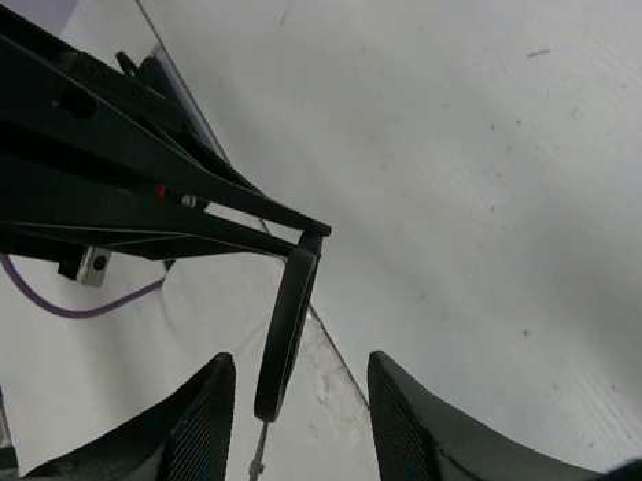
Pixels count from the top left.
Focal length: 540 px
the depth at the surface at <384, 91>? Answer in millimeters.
387mm.
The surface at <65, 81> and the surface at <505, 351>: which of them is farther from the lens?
The surface at <505, 351>.
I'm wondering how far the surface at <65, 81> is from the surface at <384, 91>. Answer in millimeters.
272mm.
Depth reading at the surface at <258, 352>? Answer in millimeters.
423mm.
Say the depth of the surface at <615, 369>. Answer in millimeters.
272mm.
